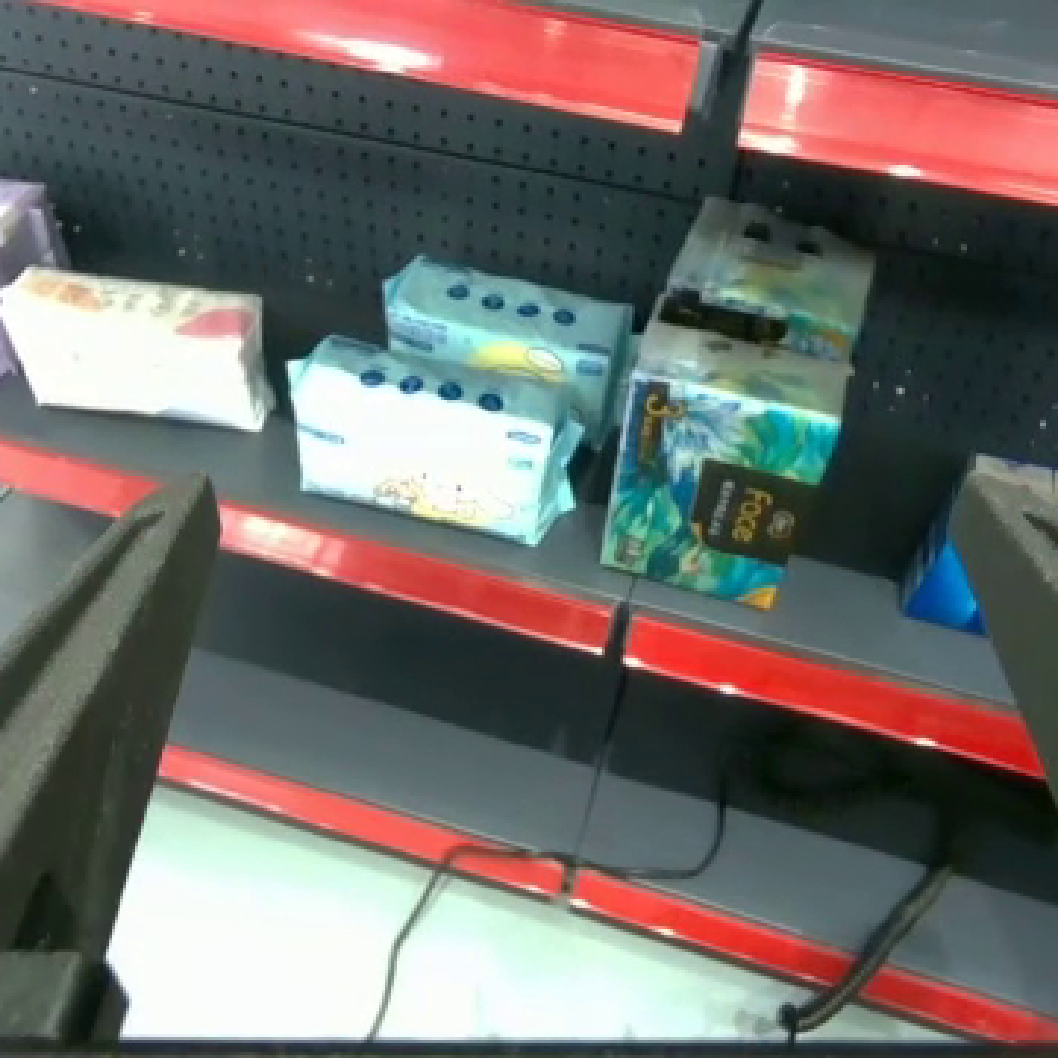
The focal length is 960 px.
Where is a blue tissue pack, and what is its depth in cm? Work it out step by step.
Position in the image: (439, 442)
Edges: (294, 405), (566, 471)
Apparent span = √((566 − 294)² + (471 − 405)²) = 280 px
Real span ≈ 20.7 cm
Distance = focal length × real span / apparent span = 960 × 20.7 / 280 = 71.0 cm
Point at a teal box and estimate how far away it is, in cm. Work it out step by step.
Position in the image: (733, 401)
Edges: (620, 428), (814, 488)
Apparent span = √((814 − 620)² + (488 − 428)²) = 203 px
Real span ≈ 13.1 cm
Distance = focal length × real span / apparent span = 960 × 13.1 / 203 = 62.0 cm
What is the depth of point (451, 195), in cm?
81.5
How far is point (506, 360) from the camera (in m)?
0.770
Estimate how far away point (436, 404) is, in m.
0.695
